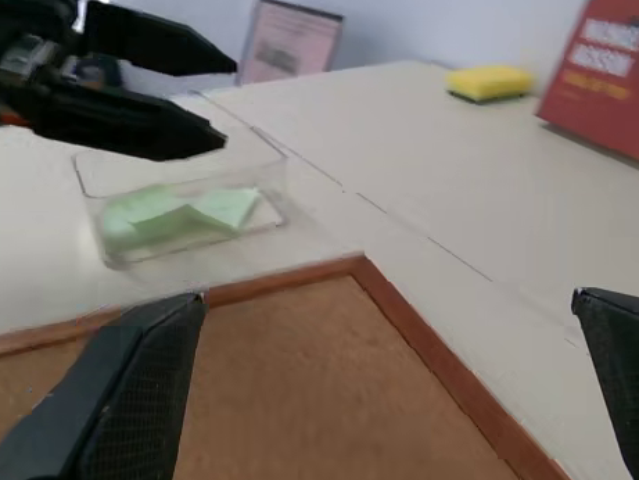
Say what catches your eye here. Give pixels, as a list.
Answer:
- clear box (183, 197)

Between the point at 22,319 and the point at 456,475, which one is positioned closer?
the point at 456,475

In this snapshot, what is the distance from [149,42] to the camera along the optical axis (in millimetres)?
275

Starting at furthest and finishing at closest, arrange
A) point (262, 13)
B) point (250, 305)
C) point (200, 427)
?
point (262, 13) → point (250, 305) → point (200, 427)

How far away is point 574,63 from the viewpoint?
23.93 inches

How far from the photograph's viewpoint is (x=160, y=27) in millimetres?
272

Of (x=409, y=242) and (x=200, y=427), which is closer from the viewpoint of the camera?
(x=200, y=427)

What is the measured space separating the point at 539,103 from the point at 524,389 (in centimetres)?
47.3

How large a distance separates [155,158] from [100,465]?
228mm

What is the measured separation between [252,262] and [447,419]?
0.179 meters

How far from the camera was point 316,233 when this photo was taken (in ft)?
1.325

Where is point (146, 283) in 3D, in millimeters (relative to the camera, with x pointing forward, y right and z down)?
(353, -111, 28)

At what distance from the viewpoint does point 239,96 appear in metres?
0.714

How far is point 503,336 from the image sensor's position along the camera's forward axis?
29.7cm

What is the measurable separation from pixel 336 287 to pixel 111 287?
14.5cm

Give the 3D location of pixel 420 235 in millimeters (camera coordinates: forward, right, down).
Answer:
(398, 74, -3)

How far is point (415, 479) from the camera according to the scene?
212mm

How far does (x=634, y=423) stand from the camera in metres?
0.080
